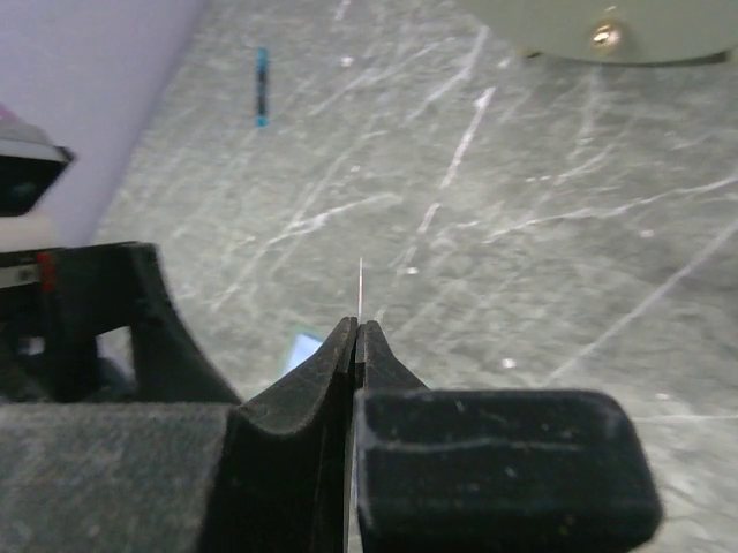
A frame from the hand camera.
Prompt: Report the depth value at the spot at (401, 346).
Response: About 380 millimeters.

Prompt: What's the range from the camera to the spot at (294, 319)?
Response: Roughly 443 millimeters.

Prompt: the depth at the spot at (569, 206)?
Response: 340 millimeters.

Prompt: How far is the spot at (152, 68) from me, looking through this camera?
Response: About 667 millimeters from the camera.

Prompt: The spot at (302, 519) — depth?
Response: It's about 58 millimeters away.

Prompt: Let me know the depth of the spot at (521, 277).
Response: Roughly 345 millimeters.

